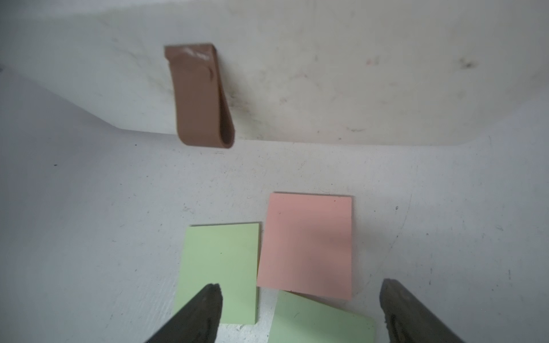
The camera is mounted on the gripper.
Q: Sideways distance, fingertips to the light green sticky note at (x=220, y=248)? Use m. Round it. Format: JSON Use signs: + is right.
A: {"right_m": -0.07}
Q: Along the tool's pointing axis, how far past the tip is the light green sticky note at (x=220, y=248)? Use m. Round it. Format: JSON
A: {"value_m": 0.07}
